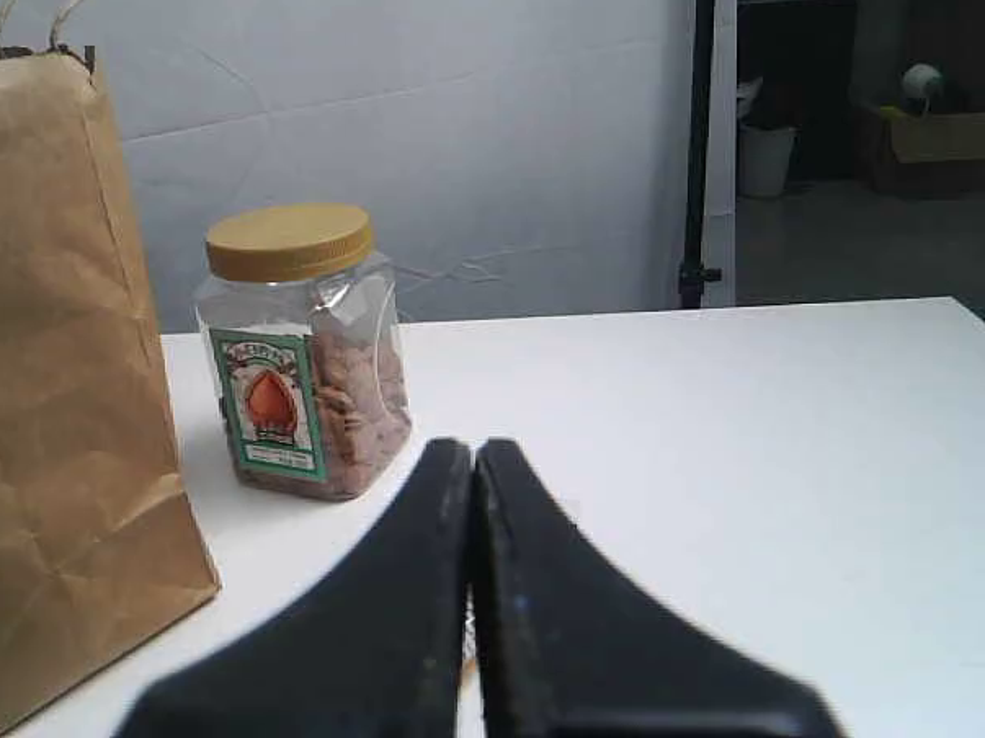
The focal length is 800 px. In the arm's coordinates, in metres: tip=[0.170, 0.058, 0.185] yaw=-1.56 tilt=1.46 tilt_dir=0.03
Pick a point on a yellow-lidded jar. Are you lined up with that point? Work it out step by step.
Yellow-lidded jar: at (301, 353)
Going straight down, the gripper lands: below the picture
Gap right in the picture ≈ -0.104 m
Gap up in the picture ≈ 0.314 m
Picture right, in the arm's axes = (cos(yaw), sin(yaw)) = (cos(-1.56), sin(-1.56)) = (0.011, -1.000)
Picture up, in the arm's axes = (-sin(yaw), cos(yaw)) = (1.000, 0.011)
Move = gap right * picture right + gap up * picture up = -0.104 * (0.011, -1.000) + 0.314 * (1.000, 0.011) = (0.313, 0.107) m
New position = tip + move = (0.170, 0.058) + (0.313, 0.107) = (0.483, 0.165) m
Length of the move = sqrt(0.313^2 + 0.107^2) = 0.331 m
Lined up (within 0.02 m)? 0.331 >= 0.02, so no
